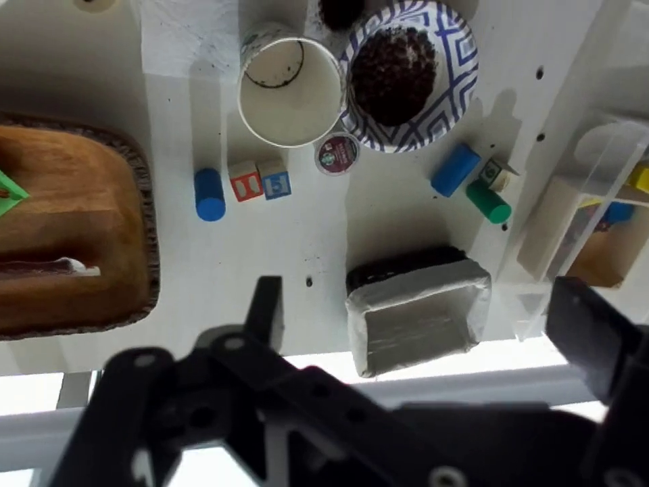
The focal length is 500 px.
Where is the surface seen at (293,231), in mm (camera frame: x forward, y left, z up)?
(613, 38, 15)

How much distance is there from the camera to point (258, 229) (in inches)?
23.53

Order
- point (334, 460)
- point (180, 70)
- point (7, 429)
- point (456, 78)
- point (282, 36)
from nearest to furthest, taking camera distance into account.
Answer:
point (334, 460), point (282, 36), point (180, 70), point (456, 78), point (7, 429)

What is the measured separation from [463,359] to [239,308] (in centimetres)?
42.1

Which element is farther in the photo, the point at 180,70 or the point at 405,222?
the point at 405,222

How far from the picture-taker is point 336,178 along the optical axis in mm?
581

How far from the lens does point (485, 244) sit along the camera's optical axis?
70.6cm

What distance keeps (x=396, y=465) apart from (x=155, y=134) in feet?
1.597

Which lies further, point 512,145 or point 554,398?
point 554,398

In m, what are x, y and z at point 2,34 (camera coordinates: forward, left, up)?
(0.418, 0.272, 0.177)

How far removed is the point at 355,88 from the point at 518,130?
0.732ft

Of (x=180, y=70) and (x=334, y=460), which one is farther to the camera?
(x=180, y=70)

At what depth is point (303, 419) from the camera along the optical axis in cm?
8.5

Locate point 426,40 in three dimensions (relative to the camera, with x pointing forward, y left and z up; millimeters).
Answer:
(503, -103, 205)

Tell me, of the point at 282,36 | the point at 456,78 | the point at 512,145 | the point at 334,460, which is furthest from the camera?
the point at 512,145

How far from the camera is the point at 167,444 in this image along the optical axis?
0.350 ft

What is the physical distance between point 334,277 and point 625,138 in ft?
1.304

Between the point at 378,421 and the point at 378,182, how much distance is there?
0.530 m

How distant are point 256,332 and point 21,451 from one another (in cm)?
73.9

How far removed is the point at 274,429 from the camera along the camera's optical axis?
95mm

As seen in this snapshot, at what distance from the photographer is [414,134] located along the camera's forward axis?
1.750 feet

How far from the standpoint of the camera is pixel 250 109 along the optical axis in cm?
44.8

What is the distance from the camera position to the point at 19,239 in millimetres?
516
